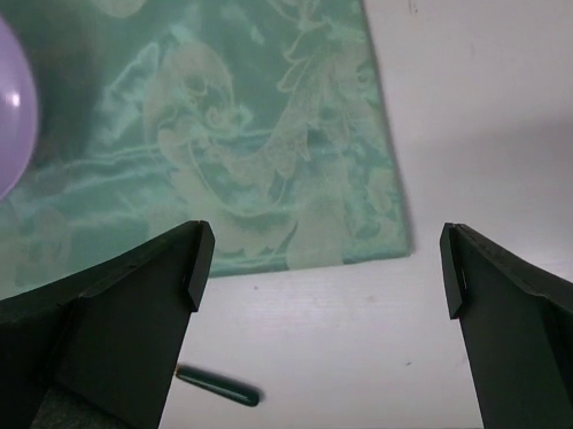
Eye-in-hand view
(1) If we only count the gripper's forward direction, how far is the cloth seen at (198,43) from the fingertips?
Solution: 22.6 centimeters.
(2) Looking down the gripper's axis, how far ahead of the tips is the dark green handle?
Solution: 2.6 centimeters.
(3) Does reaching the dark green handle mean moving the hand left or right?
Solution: Left.
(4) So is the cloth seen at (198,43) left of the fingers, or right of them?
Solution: Left.
